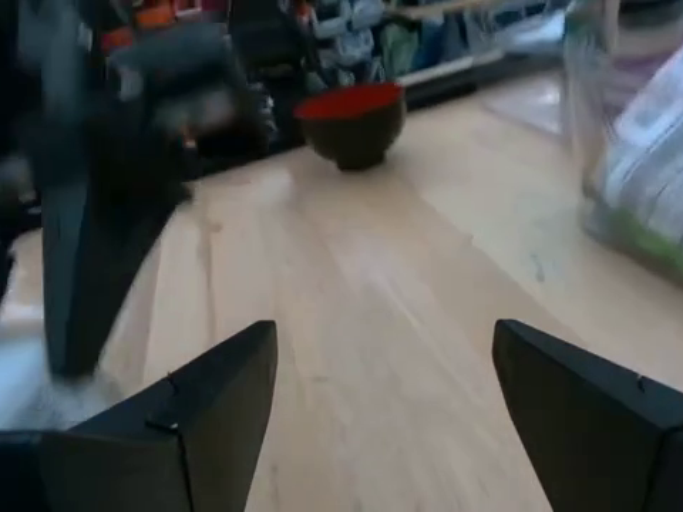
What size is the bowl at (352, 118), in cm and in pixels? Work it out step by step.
True size: about 9.9 cm
Edges: (307, 140), (405, 116)
Size in pixels = sqrt((405 - 307)^2 + (140 - 116)^2) = 101 px
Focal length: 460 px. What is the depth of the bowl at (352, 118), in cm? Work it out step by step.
Distance from the camera = focal length * true size / size in pixels = 460 * 9.9 / 101 = 45.1 cm
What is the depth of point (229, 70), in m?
0.140
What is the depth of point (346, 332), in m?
0.278
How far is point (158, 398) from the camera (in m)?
0.067
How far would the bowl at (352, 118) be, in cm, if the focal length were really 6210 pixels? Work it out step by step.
Distance from the camera = focal length * true size / size in pixels = 6210 * 9.9 / 101 = 608.7 cm
